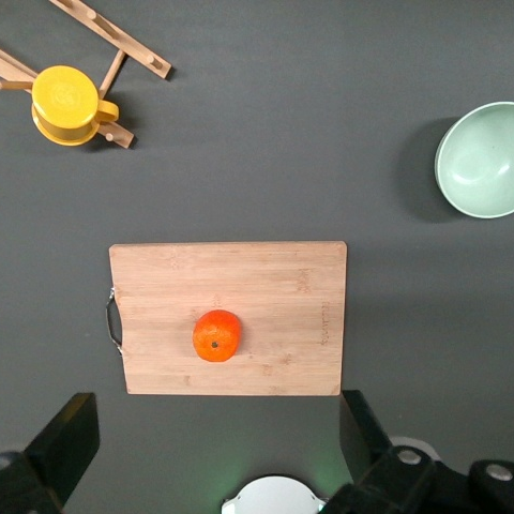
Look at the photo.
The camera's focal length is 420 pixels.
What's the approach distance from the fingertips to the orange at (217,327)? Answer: 38.9 cm
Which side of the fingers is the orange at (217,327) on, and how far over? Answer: Left 2.8 cm
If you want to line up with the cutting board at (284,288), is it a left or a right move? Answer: Right
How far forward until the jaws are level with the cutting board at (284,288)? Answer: 42.3 cm
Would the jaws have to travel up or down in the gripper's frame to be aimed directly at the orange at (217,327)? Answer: Down
